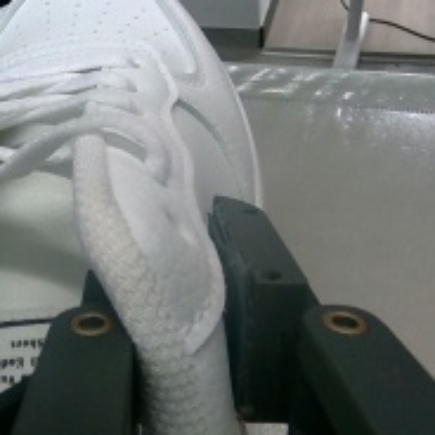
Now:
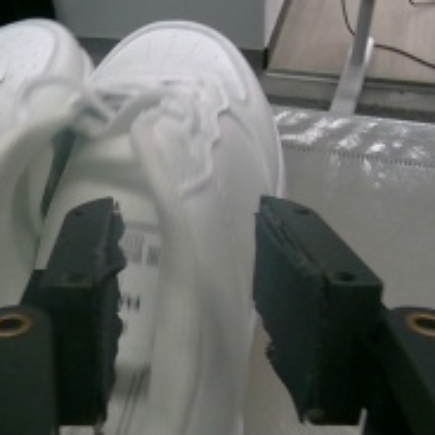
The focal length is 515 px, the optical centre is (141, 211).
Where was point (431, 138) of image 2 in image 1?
[395, 85]
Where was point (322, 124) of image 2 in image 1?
[299, 77]
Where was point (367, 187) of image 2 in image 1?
[338, 130]
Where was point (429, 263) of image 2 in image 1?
[390, 189]
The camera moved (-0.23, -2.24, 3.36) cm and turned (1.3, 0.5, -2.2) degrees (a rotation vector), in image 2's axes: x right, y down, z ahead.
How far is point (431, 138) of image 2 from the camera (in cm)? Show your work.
Same point in image 1: (395, 85)
Lens distortion: small
With the camera's turn undone = (395, 85) rotated by (-1.3, -0.5, 2.2) degrees = (393, 107)
Shift in x = 393 - 431 = -38 px
Pixels from centre = 393 - 141 = 252 px
Depth = (focal length × move right - pixels from centre × move ahead) / shift = (515 × (-0.23) - 252 × 3.36) / (-38) = (-118.45 - 846.72) / (-38) = -965.17 / (-38) = 25.4 cm
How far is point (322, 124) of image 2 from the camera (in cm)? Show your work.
Same point in image 1: (299, 77)
Lens distortion: small
With the camera's turn undone = (299, 77) rotated by (-1.3, -0.5, 2.2) degrees = (298, 96)
Shift in y = 96 - 124 = -28 px
Pixels from centre = 96 - 211 = -115 px
Depth = (focal length × move down - pixels from centre × move ahead) / shift = (515 × (-2.24) - (-115) × 3.36) / (-28) = (-1153.6 - (-386.4)) / (-28) = -767.2 / (-28) = 27.4 cm
